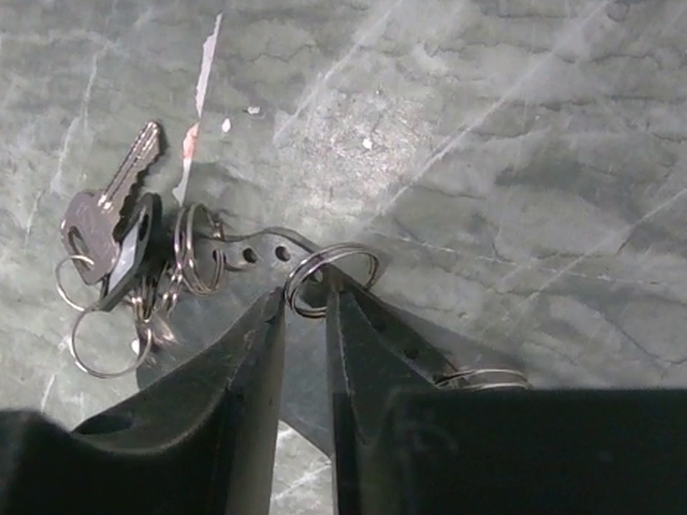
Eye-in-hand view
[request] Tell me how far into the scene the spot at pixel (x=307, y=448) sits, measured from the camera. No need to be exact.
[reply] ~183 mm
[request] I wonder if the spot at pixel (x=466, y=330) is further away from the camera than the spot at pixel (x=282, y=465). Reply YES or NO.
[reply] NO
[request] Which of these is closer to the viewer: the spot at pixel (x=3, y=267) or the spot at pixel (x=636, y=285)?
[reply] the spot at pixel (x=636, y=285)
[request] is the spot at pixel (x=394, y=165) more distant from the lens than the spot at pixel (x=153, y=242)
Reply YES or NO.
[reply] NO
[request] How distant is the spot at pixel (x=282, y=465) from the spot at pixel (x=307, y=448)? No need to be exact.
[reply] ~12 mm
